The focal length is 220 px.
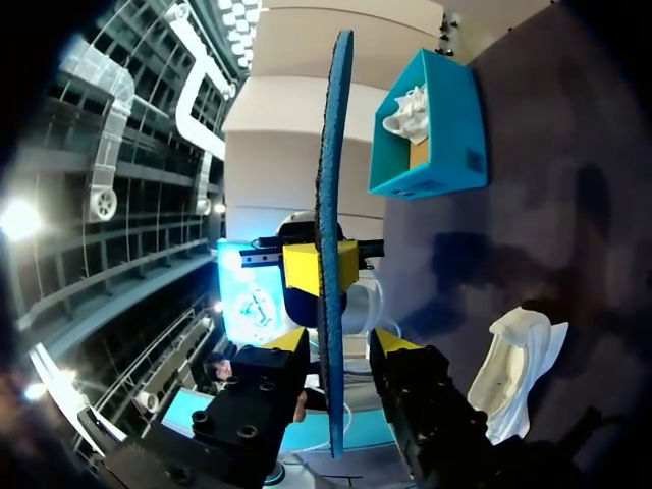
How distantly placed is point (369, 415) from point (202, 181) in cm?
649.5

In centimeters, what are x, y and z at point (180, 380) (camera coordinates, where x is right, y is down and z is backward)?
(-446.9, 363.9, -391.9)

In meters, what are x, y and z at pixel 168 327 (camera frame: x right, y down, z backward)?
(-4.586, 2.052, -4.092)

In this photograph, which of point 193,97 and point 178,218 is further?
point 178,218

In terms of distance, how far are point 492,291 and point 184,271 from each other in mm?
6316

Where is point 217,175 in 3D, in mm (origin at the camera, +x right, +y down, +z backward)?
(-3834, -2344, -5623)

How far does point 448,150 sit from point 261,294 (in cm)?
173.6

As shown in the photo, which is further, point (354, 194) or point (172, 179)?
point (172, 179)

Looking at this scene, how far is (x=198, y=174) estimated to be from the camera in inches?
187.92

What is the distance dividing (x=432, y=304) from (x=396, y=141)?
0.536 meters

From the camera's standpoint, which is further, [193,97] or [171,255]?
[171,255]

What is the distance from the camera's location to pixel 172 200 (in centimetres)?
428.7

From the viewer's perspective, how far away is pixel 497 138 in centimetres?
28.2

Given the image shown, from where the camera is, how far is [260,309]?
1754 mm

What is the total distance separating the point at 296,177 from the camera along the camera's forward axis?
1.690 m

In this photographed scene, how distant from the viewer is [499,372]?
20.8cm

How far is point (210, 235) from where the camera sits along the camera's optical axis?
5.924 meters

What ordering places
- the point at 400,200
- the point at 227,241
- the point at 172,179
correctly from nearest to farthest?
1. the point at 400,200
2. the point at 227,241
3. the point at 172,179

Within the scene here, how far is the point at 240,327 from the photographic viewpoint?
1787 millimetres

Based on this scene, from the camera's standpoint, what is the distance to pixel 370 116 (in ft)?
5.088

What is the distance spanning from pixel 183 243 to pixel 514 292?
685.5 cm

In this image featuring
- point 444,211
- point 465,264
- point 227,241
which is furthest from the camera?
point 227,241

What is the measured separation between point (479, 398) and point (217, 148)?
6.460 meters
